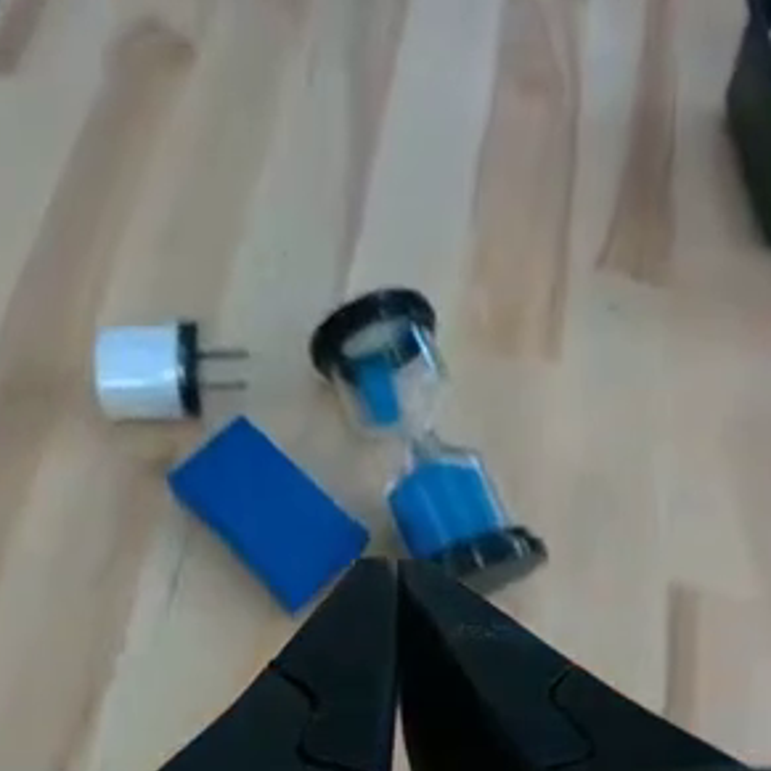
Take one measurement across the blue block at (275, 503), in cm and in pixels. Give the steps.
Physical span ≈ 3.5 cm
Opposite edges: (229, 548), (305, 474)
Apparent span = sqrt((305 - 229)^2 + (548 - 474)^2) = 106 px
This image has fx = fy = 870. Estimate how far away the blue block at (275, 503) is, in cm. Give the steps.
Depth = focal length * physical span / apparent span = 870 * 3.5 / 106 = 28.7 cm
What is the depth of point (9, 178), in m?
0.352
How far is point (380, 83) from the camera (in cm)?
39.1
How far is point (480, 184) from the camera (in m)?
0.371
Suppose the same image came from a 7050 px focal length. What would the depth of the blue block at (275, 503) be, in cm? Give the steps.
Depth = focal length * physical span / apparent span = 7050 * 3.5 / 106 = 232.8 cm
